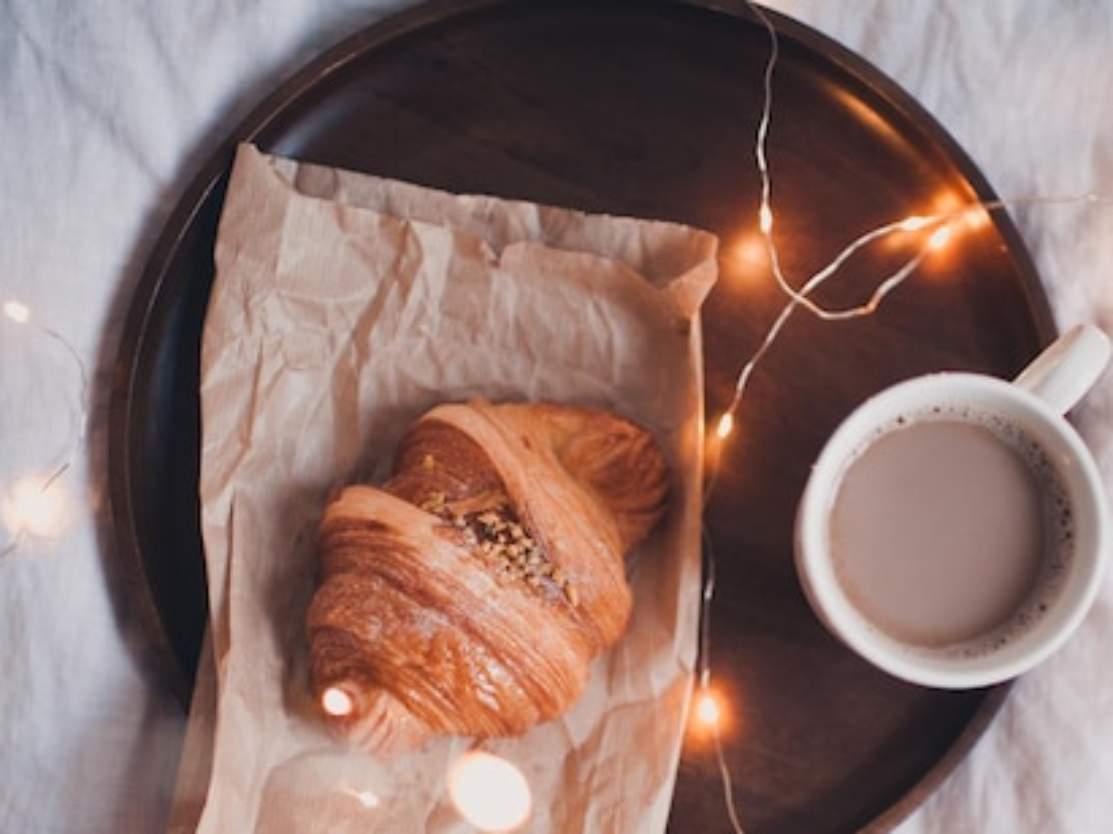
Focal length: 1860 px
Edge to edge, how wide is the white ceramic mug @ [916, 532]? Tell me briefly.
I'd put it at 99 millimetres.
I'm curious how long the baked croissant @ [480, 572] is. Tell me briefly.
I'd guess 139 millimetres.
Edge to edge, how wide is the baked croissant @ [480, 572]? Tell me briefly.
It's about 91 millimetres across.
If you stretched a string from the crumpled brown paper @ [326, 423] straight to the baked croissant @ [480, 572], how long would it be? Tell me briefly.
81 millimetres
